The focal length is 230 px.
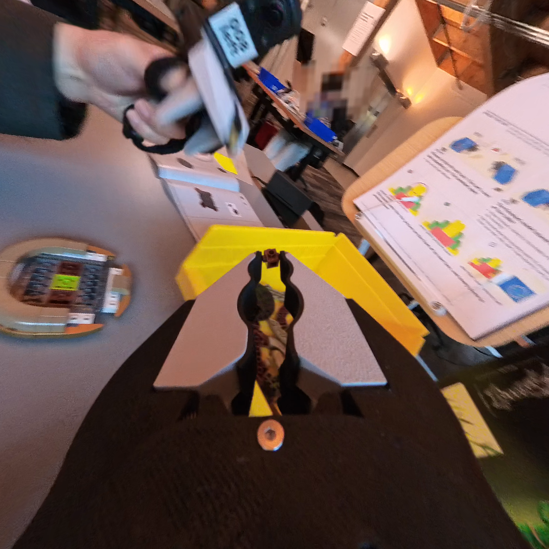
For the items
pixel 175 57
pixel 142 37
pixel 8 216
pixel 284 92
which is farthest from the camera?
pixel 142 37

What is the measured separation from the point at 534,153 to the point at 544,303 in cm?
21.1

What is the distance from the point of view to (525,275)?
0.989 feet

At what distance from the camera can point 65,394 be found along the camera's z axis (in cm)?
16.8

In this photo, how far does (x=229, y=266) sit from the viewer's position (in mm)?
279

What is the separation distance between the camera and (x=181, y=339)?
0.08 m

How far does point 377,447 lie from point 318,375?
2.1cm

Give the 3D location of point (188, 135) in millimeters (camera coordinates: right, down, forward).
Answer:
(-81, -130, 216)

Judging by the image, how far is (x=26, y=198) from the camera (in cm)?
24.4

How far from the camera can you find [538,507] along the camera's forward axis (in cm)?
18.6

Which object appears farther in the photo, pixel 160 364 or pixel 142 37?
pixel 142 37

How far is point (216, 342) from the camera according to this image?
0.251 ft

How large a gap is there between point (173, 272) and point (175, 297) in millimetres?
39

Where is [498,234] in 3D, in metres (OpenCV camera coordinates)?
(0.315, -0.057, 0.324)

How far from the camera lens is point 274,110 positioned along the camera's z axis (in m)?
2.43

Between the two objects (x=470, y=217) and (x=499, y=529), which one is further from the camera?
(x=470, y=217)

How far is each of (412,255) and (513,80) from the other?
22.686 ft
